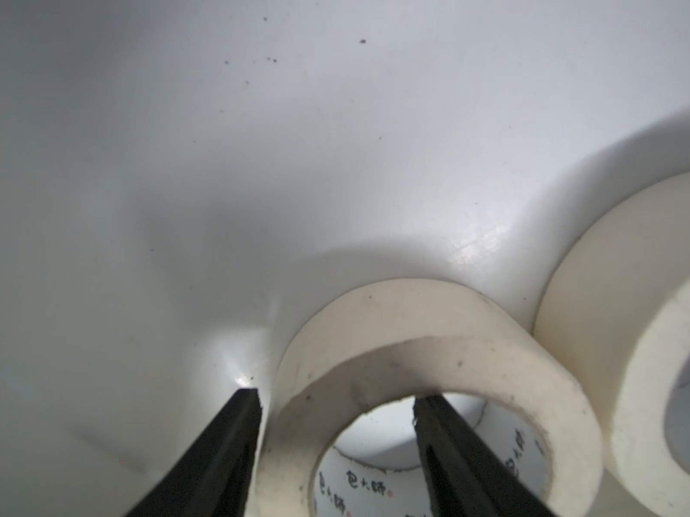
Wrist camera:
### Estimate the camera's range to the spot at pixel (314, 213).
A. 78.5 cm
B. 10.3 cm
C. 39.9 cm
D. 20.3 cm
B

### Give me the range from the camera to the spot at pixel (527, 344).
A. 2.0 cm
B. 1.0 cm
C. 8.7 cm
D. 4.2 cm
C

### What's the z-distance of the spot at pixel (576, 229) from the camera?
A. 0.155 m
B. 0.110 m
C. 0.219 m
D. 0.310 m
B

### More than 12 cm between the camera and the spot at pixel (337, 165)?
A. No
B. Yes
A

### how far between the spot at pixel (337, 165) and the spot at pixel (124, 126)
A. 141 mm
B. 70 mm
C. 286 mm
B

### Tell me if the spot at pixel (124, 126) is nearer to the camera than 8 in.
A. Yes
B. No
A

